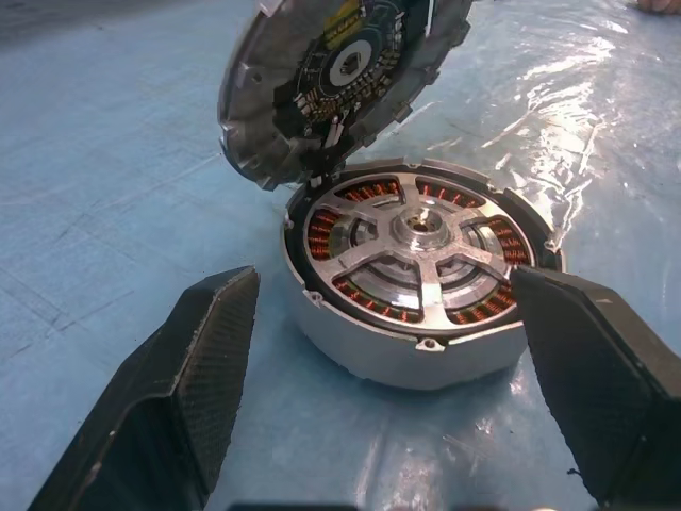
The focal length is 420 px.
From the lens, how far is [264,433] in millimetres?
121

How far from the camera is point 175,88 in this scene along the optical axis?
0.294 metres

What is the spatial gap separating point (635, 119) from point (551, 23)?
0.766 ft

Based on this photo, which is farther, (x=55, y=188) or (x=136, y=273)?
(x=55, y=188)

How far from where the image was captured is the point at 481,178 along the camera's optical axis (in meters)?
0.163

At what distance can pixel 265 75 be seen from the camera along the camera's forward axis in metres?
0.110

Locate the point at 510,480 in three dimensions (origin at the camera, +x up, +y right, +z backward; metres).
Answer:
(-0.063, 0.047, -0.115)

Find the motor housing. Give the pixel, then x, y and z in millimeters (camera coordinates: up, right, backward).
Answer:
(420,280), at (-7, 24, -126)

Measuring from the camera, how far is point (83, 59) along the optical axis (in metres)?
0.331

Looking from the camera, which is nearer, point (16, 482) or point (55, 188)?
point (16, 482)

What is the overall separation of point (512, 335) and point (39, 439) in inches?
5.35

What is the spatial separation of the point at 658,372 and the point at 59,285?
0.599ft

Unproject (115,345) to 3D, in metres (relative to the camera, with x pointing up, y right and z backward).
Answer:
(-0.030, -0.077, -0.140)

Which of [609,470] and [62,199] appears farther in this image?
[62,199]

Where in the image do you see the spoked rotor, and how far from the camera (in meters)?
(418, 243), 0.136 meters

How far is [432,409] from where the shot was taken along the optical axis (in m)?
0.129

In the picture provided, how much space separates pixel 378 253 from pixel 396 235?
0.39 inches

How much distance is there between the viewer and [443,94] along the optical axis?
301mm

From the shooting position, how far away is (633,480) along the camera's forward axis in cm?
6.3
